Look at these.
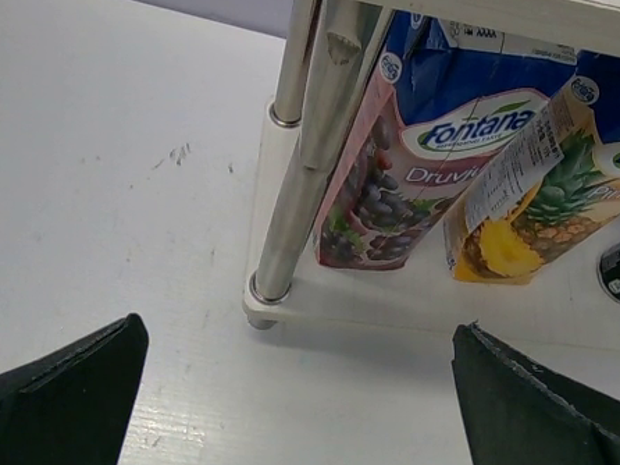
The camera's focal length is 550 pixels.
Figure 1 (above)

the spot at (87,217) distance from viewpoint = 47 centimeters
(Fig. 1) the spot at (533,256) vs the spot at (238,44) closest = The spot at (533,256)
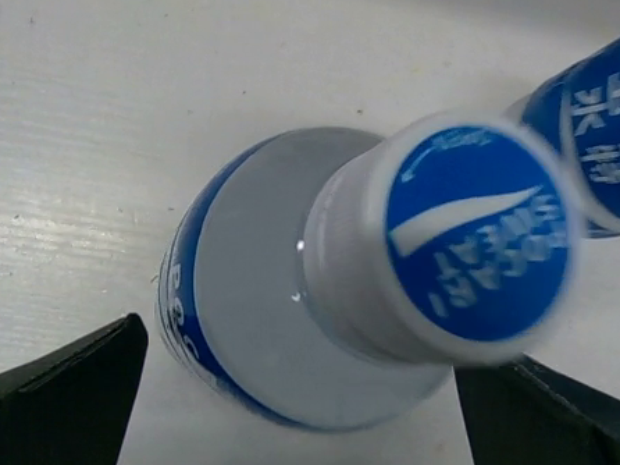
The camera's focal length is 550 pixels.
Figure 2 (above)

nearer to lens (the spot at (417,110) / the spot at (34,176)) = The spot at (34,176)
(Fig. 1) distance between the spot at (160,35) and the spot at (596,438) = 59 centimeters
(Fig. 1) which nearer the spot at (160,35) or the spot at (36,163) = The spot at (36,163)
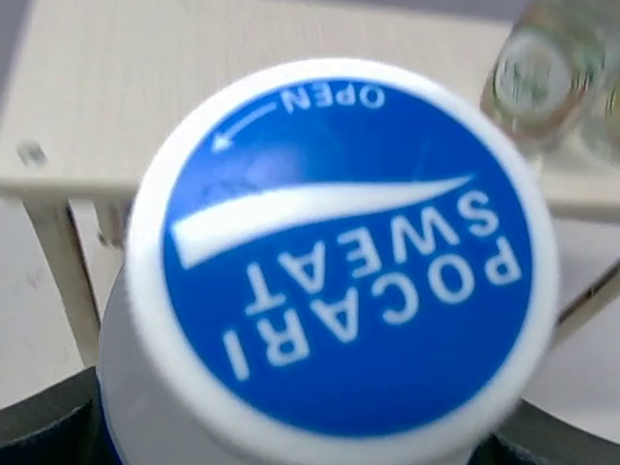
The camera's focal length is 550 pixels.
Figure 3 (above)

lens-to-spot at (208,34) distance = 38 centimeters
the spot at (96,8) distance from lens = 38 centimeters
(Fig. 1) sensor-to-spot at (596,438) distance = 7 centimeters
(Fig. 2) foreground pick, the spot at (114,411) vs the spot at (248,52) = The spot at (114,411)
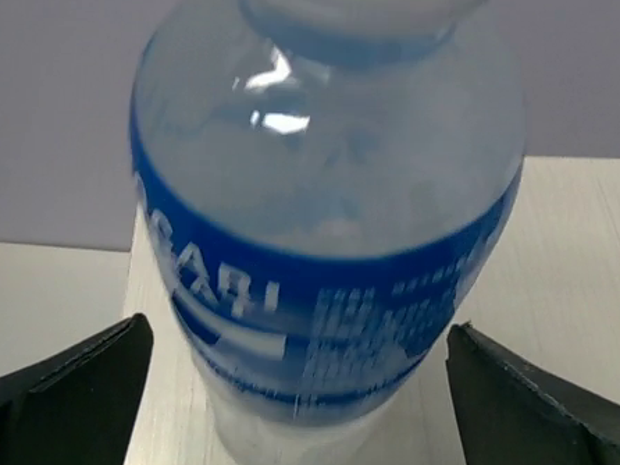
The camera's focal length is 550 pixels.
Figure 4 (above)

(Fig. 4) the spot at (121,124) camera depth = 47 centimeters
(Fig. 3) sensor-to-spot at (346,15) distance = 43 centimeters
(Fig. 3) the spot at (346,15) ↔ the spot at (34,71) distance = 23 centimeters
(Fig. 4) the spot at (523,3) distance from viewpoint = 35 centimeters
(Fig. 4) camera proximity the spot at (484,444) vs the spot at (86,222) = The spot at (484,444)
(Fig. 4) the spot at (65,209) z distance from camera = 58 centimeters
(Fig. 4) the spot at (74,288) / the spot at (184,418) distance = 46 centimeters
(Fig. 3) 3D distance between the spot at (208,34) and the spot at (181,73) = 5 centimeters
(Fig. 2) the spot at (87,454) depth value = 11 centimeters
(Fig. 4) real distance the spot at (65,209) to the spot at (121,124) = 17 centimeters
